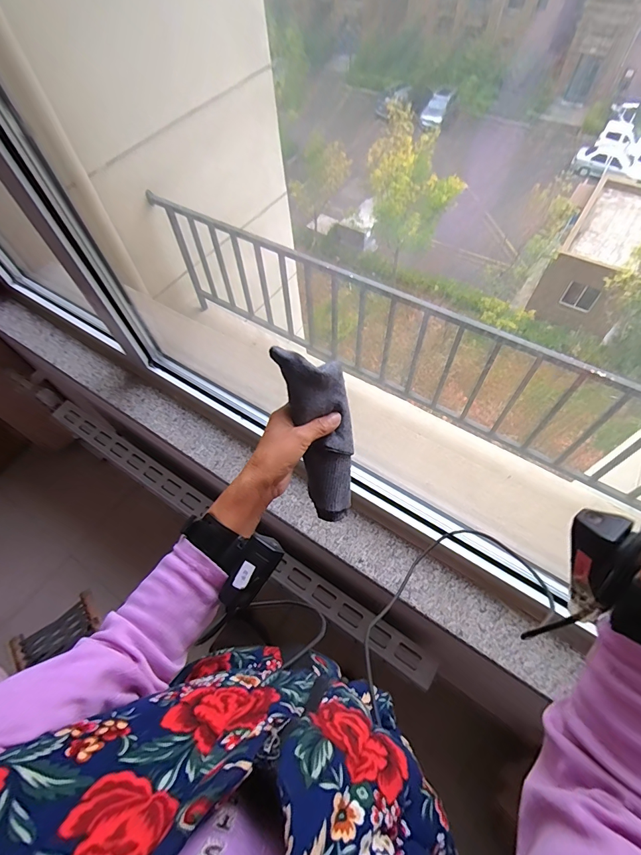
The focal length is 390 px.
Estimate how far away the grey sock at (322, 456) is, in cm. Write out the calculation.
Opposite edges: (290, 351), (338, 521)
Actual size ≈ 20.4 cm
Size in the image = √((338 − 290)² + (521 − 351)²) = 177 px
Distance from the camera = focal length × actual size / size in the image = 390 × 20.4 / 177 = 44.9 cm
